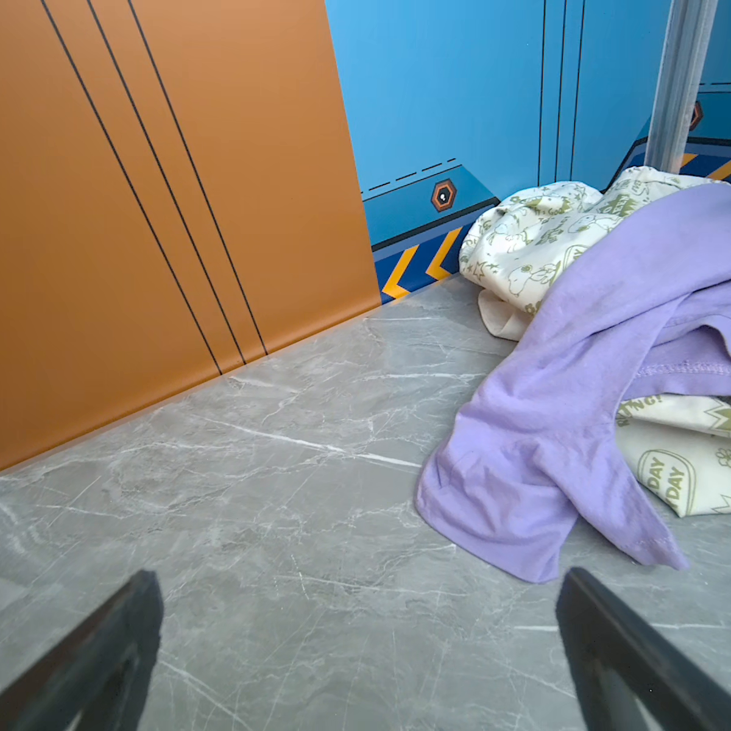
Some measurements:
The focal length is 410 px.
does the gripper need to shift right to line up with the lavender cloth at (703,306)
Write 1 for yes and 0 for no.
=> 1
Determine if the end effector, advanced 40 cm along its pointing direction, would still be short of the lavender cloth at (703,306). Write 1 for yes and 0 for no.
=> 0
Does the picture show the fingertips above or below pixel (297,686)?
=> above
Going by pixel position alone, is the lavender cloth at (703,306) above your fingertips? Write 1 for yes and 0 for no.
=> 1
